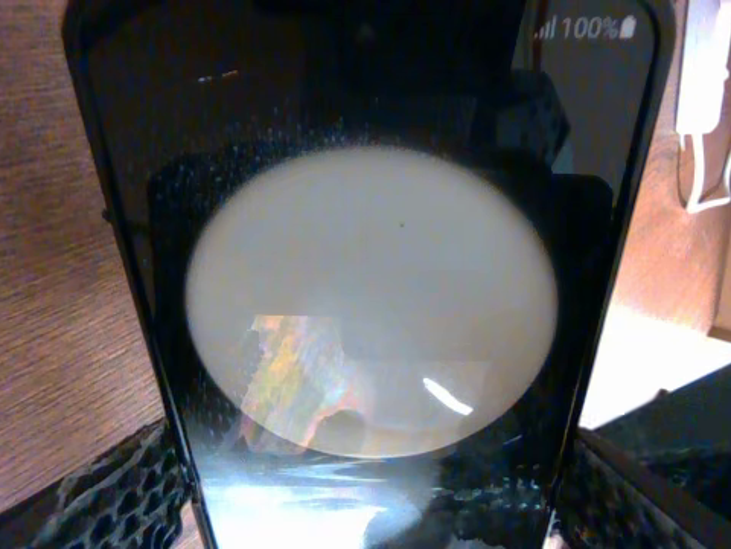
Operator: i need the depth for the small black glossy smartphone located at [367, 305]
A rough figure will do.
Robot: Around 8 cm.
Operator: Looking at this photo, what's the depth of the point at [273, 334]? A rough figure will do.
Robot: 8 cm from the camera.
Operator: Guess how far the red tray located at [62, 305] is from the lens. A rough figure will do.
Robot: I can't see the red tray here.
Operator: Along the viewing direction, how far away is the point at [608, 35]? A rough figure will do.
Robot: The camera is 6 cm from the point at [608, 35].
